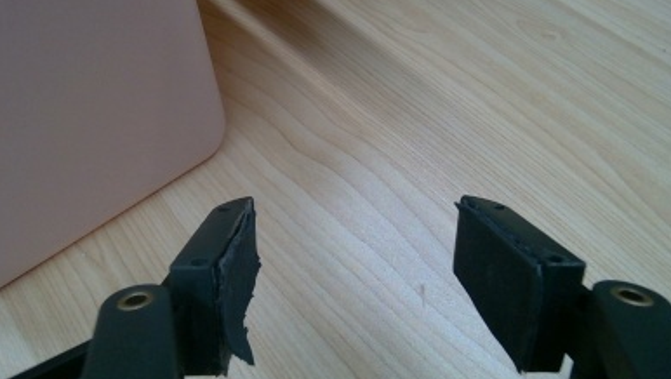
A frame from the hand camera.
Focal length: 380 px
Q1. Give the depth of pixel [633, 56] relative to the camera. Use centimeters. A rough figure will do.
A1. 26 cm

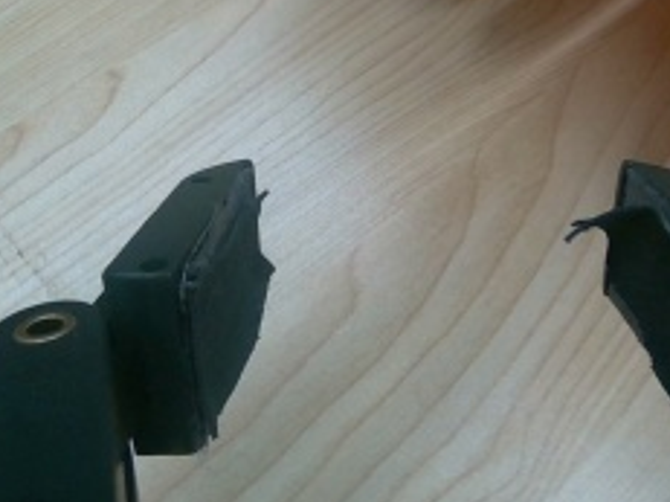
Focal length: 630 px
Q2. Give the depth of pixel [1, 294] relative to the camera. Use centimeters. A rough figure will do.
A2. 18 cm

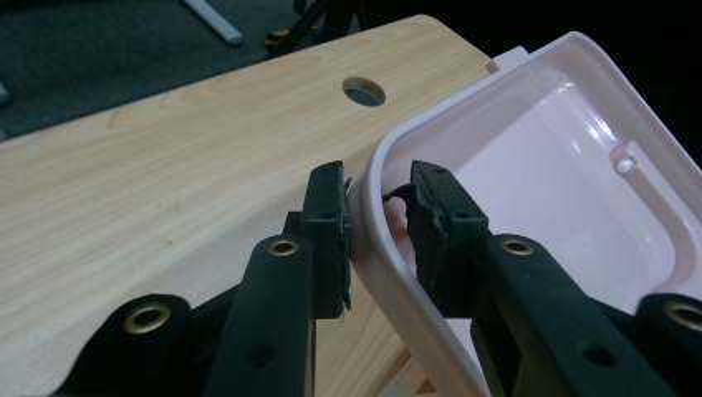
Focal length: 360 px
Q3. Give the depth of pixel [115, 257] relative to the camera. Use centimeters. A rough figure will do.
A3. 22 cm

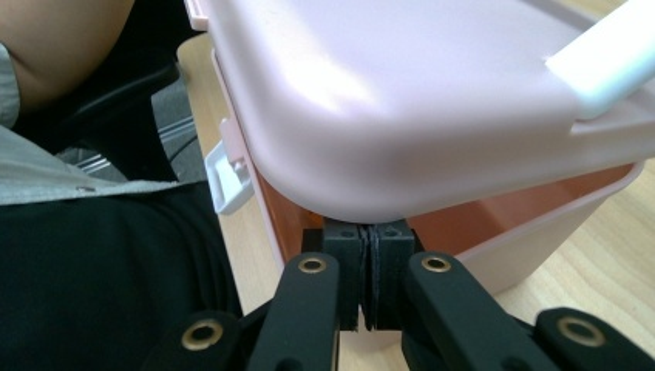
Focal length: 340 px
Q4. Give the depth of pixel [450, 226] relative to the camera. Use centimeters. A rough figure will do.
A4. 26 cm

